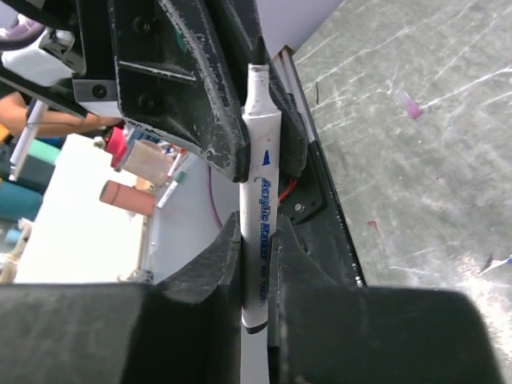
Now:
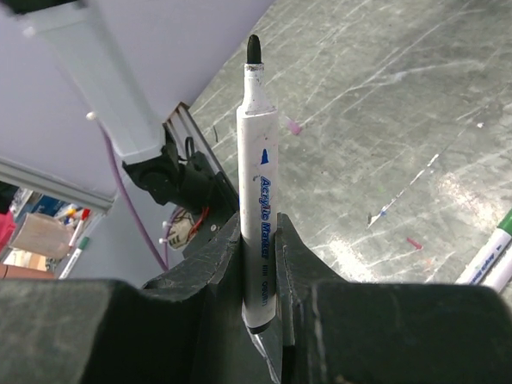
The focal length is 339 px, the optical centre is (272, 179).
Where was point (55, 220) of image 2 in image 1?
[158, 148]
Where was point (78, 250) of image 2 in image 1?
[175, 183]
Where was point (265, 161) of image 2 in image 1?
moved
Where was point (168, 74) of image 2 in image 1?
[275, 13]
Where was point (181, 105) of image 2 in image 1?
[285, 49]
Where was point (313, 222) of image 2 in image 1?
[412, 238]
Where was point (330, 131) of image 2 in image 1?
[460, 125]
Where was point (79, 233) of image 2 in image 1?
[177, 165]
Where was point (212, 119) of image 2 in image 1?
[316, 73]
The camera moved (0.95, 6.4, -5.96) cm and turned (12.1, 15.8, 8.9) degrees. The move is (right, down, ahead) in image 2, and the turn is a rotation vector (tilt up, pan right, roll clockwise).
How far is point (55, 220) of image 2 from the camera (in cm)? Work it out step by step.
Match in image 1: (158, 148)
Lens distortion: small
Corrected for the turn = (158, 148) rotated by (-12.1, -15.8, -8.9) degrees = (40, 250)
Parallax in y = 250 − 220 = 30 px
Pixels from centre = 250 − 179 = 71 px
Depth = (focal length × move down − pixels from centre × move ahead) / parallax = (339 × 6.4 − 71 × (-5.96)) / 30 = (2169.6 − (-423.16)) / 30 = 2592.76 / 30 = 86.4 cm
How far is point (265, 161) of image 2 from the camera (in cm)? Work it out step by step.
Match in image 1: it moved, so can't triangulate
Depth ≈ 10.6 cm
